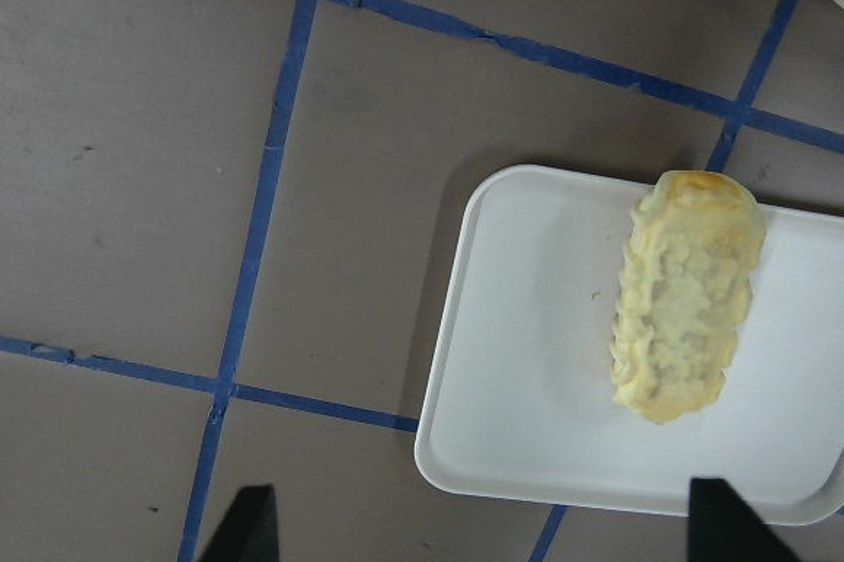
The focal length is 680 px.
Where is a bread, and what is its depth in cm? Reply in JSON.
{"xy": [691, 251], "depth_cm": 33.9}
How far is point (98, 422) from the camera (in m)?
0.41
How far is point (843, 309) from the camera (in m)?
0.41
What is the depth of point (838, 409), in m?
0.44
